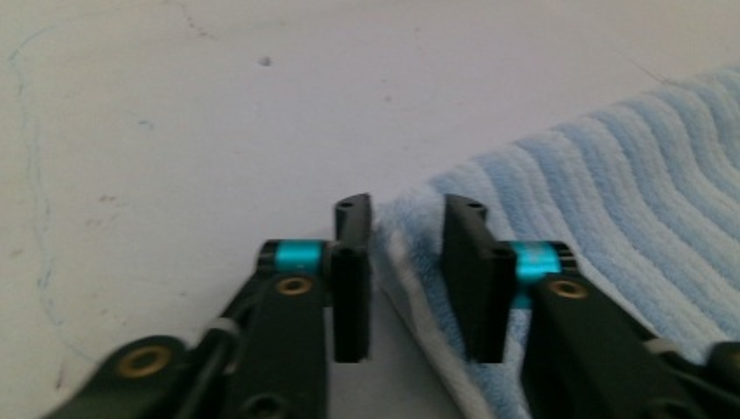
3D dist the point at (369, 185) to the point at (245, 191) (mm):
43
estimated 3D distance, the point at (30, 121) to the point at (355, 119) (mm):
119
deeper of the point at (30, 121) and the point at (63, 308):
point at (30, 121)
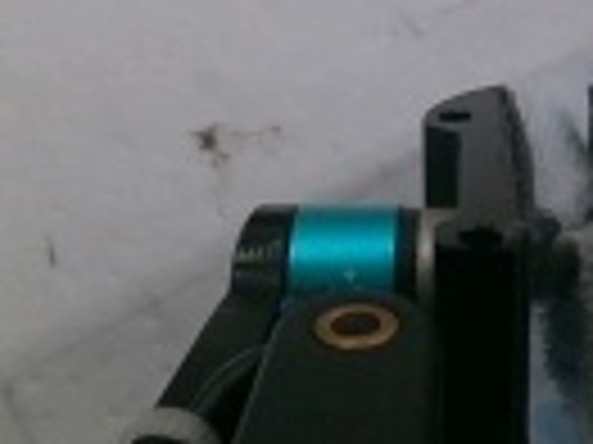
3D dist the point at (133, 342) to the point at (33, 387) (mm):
13
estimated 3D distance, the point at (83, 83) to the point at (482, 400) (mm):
87
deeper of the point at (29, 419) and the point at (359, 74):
point at (359, 74)
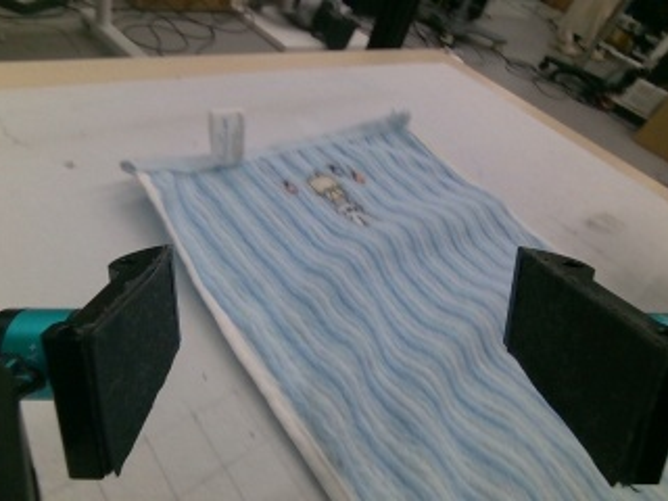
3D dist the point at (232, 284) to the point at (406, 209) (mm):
153
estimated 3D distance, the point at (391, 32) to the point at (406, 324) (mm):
1364
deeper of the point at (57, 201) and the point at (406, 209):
point at (406, 209)
